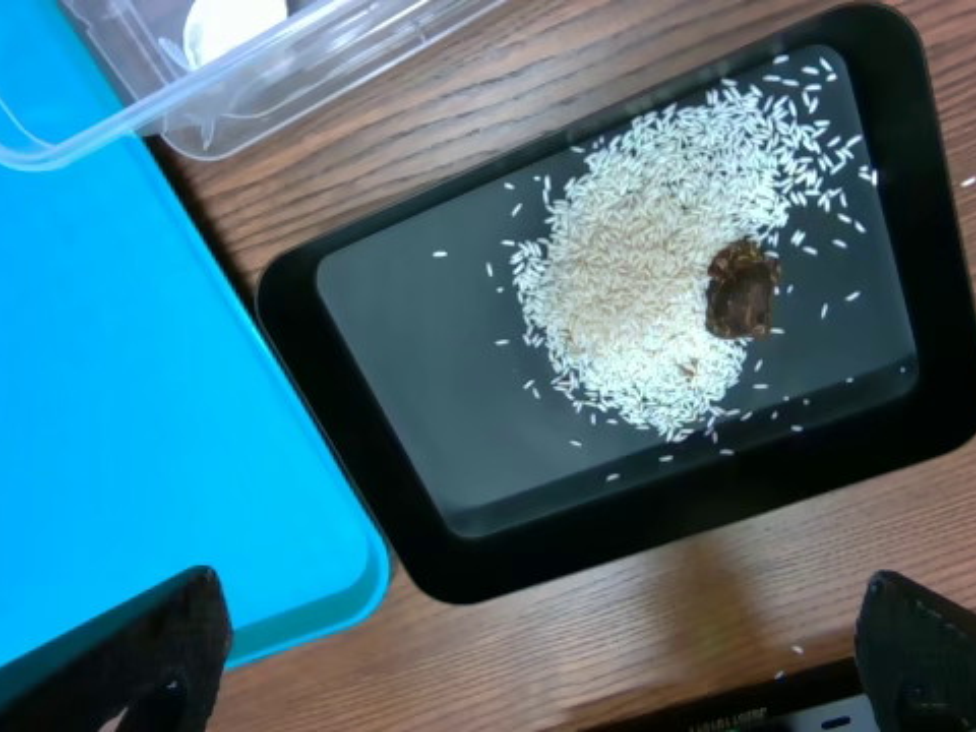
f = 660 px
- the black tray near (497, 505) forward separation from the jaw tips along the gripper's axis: 21.3 cm
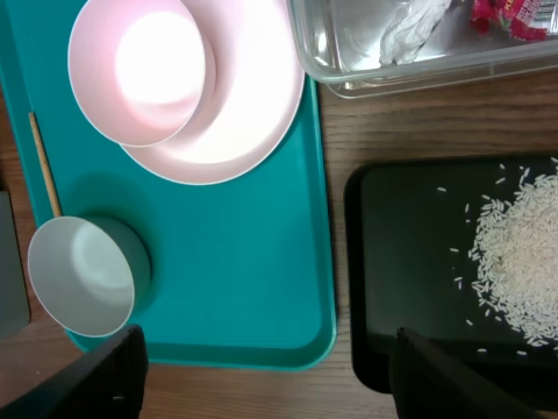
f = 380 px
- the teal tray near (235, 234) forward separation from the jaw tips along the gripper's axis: 23.5 cm
